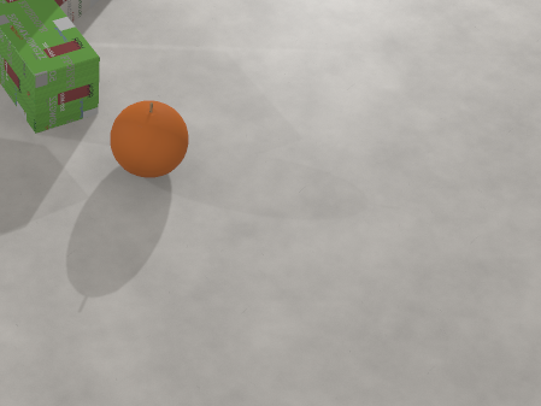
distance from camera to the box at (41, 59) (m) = 1.30
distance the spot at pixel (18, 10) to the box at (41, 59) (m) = 0.08
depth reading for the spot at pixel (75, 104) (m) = 1.34
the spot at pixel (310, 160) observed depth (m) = 1.35
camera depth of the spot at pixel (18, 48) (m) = 1.31
